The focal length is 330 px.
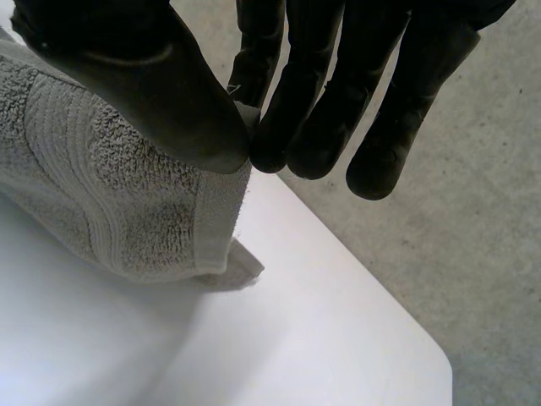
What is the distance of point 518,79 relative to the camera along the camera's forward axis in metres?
0.578

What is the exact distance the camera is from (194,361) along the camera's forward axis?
0.331m

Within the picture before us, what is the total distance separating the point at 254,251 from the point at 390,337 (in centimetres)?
30.4

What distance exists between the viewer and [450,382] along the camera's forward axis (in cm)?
63.0

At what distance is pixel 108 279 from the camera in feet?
1.094

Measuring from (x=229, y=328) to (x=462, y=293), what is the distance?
0.528 meters

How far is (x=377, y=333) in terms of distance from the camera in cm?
58.0

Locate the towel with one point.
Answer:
(111,204)

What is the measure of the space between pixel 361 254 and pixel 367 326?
0.698ft

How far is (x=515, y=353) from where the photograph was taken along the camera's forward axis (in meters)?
0.644

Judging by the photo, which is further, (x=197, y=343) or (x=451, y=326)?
(x=451, y=326)

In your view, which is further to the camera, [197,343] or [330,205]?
[330,205]

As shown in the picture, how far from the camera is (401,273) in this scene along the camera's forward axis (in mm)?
725

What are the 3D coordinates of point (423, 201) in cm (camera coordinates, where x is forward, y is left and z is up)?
(68.3, -32.0, -0.3)

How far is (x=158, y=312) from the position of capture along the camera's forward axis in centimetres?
34.5

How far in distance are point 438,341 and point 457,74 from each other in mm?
547

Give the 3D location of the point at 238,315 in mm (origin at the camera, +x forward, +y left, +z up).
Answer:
(408, 35, -142)

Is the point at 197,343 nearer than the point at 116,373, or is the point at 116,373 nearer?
the point at 116,373
